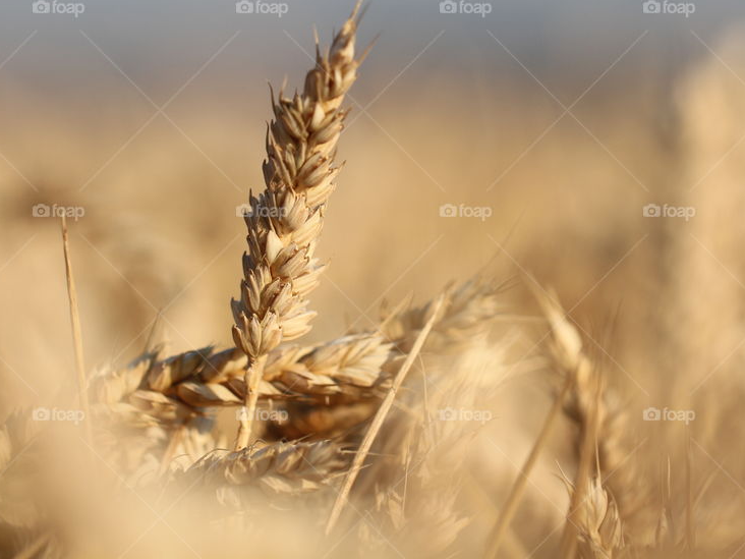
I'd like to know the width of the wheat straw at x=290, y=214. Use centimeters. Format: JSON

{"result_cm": 1.8}

